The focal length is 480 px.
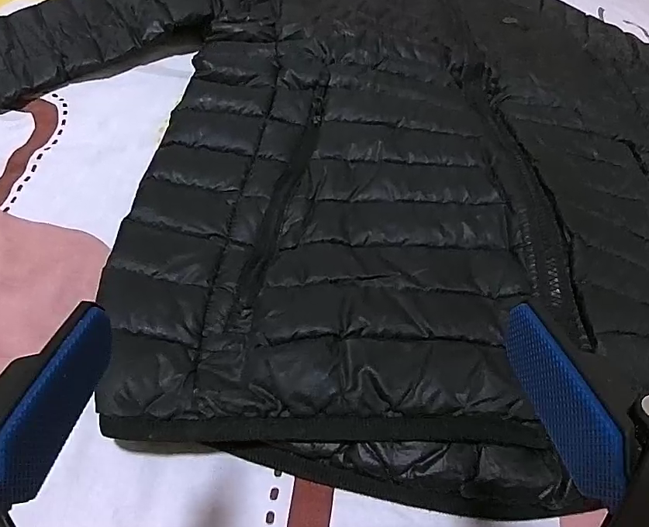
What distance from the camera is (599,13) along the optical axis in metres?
0.580

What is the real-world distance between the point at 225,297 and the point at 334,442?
9.5 centimetres

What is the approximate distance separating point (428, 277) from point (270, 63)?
8.82 inches

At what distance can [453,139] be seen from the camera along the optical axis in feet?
1.080

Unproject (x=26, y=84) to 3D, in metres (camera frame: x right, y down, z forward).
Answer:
(-0.256, -0.142, 0.330)

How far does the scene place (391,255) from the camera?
0.268 meters

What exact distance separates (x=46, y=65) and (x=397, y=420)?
39.1 centimetres

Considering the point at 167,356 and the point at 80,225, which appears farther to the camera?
the point at 80,225

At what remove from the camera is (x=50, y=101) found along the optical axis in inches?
13.43

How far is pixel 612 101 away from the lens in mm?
416

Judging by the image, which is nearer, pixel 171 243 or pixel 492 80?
pixel 171 243

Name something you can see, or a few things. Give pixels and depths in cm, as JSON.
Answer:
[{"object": "black puffer jacket", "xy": [388, 169], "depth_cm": 30.9}]

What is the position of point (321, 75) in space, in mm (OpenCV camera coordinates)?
(-2, -145, 352)

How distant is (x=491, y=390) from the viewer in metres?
0.208

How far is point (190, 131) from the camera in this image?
322 mm

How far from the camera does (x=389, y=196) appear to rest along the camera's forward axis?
0.297 m

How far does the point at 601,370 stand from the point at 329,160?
0.829 ft
